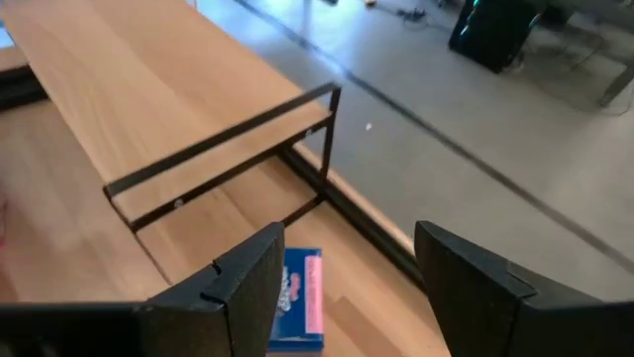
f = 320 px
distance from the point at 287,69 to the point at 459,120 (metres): 1.17
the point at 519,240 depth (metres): 1.50
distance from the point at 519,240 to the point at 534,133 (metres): 0.90
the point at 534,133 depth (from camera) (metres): 2.04
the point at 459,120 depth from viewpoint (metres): 2.03
